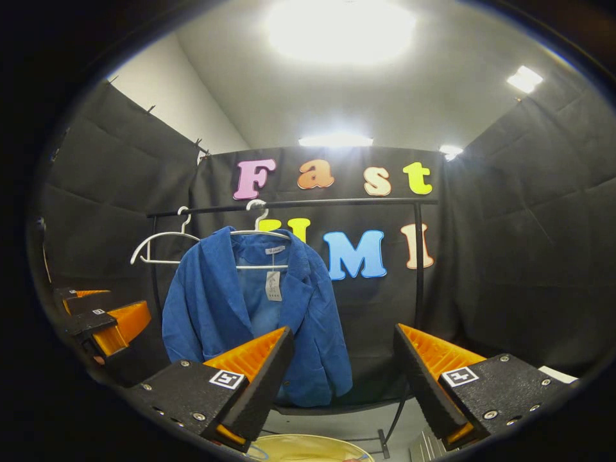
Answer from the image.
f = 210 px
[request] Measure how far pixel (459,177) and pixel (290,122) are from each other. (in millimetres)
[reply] 2277 mm.
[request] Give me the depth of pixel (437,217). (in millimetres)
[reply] 1031 mm.
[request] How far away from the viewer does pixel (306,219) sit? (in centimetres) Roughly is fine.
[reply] 115 cm.
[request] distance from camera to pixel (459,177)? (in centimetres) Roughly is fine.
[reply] 97 cm.
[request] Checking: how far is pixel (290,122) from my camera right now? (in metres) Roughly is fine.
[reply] 2.43 m.
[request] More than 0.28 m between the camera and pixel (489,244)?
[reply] Yes.
